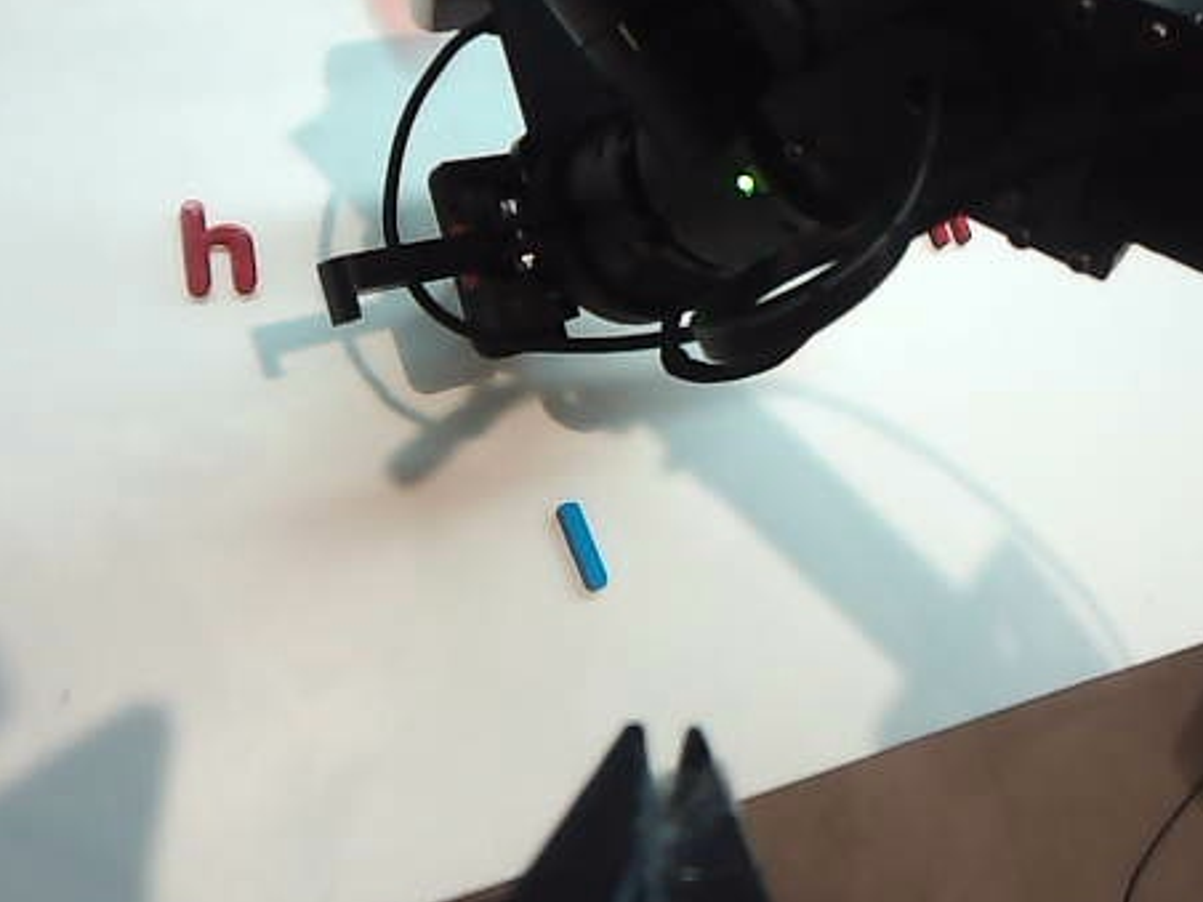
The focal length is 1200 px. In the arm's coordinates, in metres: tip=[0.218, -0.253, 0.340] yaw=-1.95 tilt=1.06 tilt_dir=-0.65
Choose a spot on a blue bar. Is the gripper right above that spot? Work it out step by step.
Blue bar: at (570, 512)
Going straight down, the gripper lands at: (247, 883)
Error right in the picture: about 0.079 m
Error up in the picture: about 0.118 m
Picture right, in the arm's axes = (cos(yaw), sin(yaw)) = (cos(-1.95), sin(-1.95)) = (-0.370, -0.929)
Picture up, in the arm's axes = (-sin(yaw), cos(yaw)) = (0.929, -0.370)
Move = error right * picture right + error up * picture up = 0.079 * (-0.370, -0.929) + 0.118 * (0.929, -0.370) = (0.080, -0.117) m
Goal = tip + move = (0.218, -0.253) + (0.080, -0.117) = (0.298, -0.370) m
Distance to move = sqrt(0.080^2 + (-0.117)^2) = 0.142 m
Lined up (within 0.02 m)? 0.142 >= 0.02, so no
